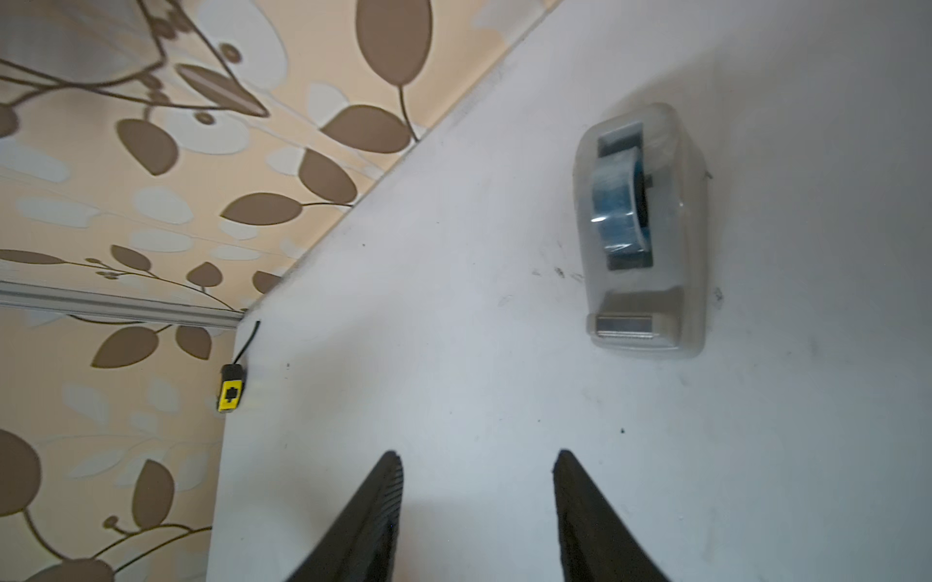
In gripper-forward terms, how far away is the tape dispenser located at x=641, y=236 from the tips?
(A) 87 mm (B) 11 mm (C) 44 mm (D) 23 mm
A
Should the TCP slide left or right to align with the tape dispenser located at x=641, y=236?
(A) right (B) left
A
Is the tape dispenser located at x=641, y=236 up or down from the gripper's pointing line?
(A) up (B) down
A
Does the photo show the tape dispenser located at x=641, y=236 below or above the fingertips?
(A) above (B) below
A
